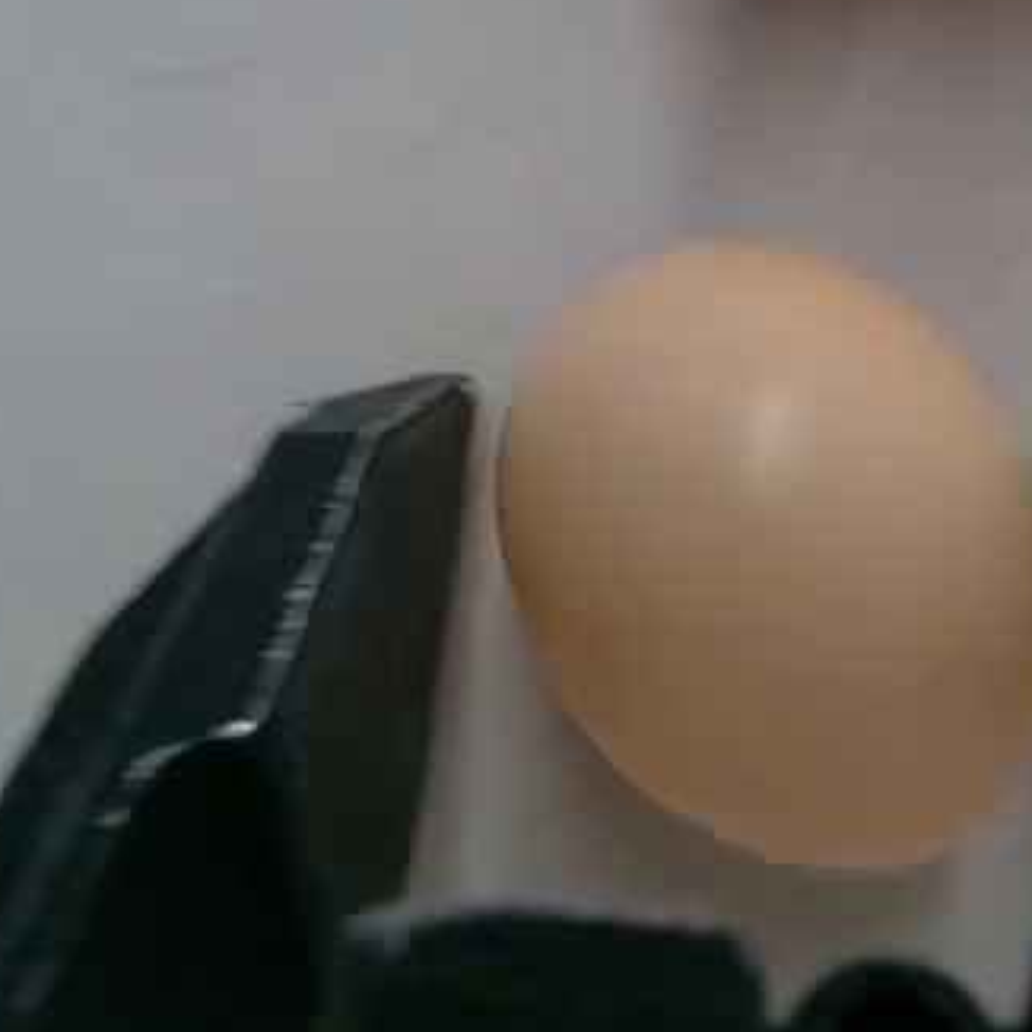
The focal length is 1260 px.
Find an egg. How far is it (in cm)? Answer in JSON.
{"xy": [773, 522], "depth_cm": 8.1}
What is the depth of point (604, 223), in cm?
11.5
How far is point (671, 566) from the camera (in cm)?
8.2
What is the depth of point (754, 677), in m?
0.082
